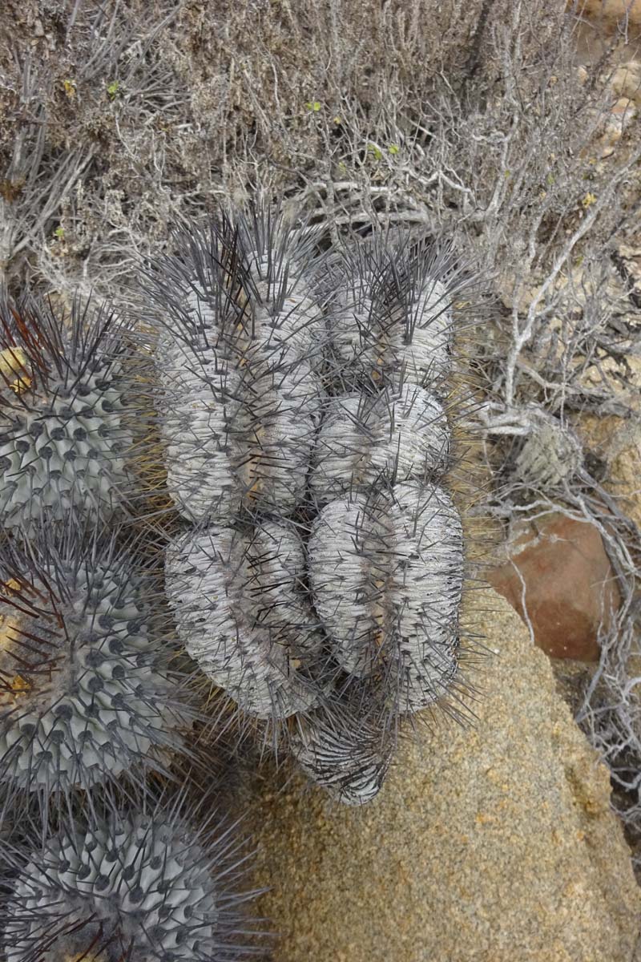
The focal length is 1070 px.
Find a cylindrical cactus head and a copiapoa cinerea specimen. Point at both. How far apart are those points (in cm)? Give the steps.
Cylindrical cactus head: at (237, 367), depth ~ 62.7 cm
Copiapoa cinerea specimen: at (314, 484), depth ~ 65.6 cm
Difference across the image ~ 8.2 cm
Depth difference = 65.6 - 62.7 = 2.9 cm
Straight-line distance = sqrt(difference across the image**2 + depth difference**2) = sqrt(8.2**2 + 2.9**2) = 8.7 cm
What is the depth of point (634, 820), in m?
0.914
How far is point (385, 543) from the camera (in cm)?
61.2
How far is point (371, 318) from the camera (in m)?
0.666
